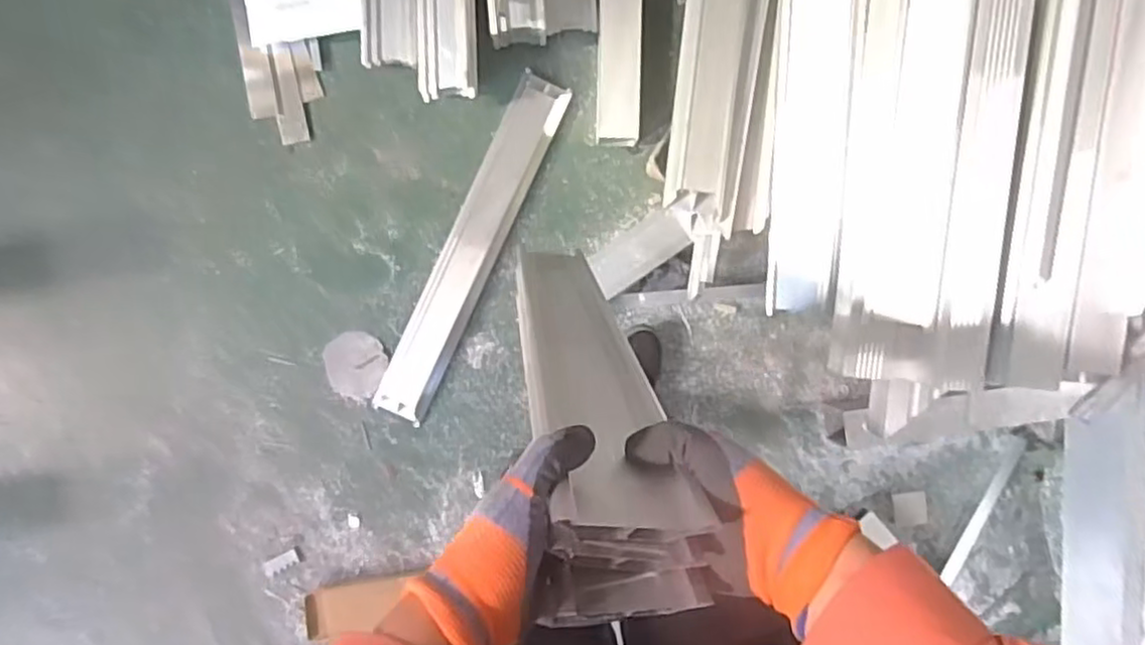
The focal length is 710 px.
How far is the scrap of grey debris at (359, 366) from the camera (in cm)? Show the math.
Opposite edges: (355, 330), (355, 401)
Actual size ≈ 12.9 cm
Size in pixels = 401 - 330 = 71 px
Distance from the camera = focal length × actual size / size in pixels = 710 × 12.9 / 71 = 129.0 cm
